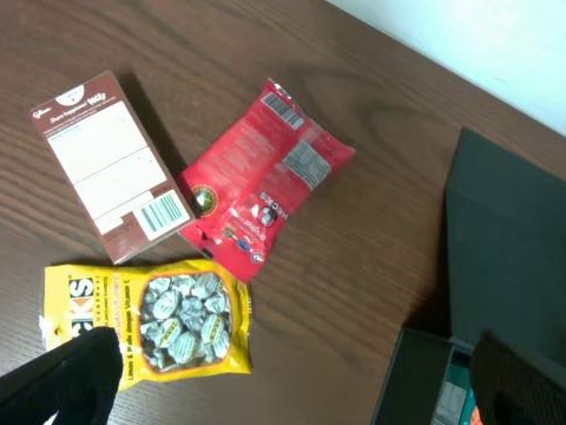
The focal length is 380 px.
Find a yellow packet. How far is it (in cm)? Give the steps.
Position in the image: (173, 307)
Edge pixels: (43, 329), (249, 321)
Apparent span = √((249 − 43)² + (329 − 321)²) = 206 px
Actual span ≈ 16.9 cm
Depth = focal length × actual span ÷ apparent span = 380 × 16.9 ÷ 206 = 31.2 cm
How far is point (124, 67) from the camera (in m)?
0.362
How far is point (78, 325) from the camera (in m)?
0.309
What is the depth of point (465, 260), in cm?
37.2
